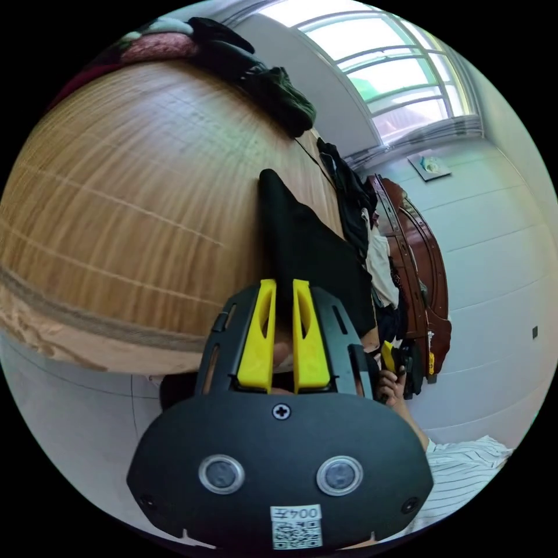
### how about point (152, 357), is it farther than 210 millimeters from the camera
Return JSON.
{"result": false}

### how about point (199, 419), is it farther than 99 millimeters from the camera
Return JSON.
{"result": false}

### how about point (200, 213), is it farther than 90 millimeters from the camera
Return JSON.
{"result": true}

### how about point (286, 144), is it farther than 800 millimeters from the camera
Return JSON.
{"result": false}

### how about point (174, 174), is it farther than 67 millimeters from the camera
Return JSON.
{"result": true}

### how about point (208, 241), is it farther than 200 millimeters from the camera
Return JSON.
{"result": false}

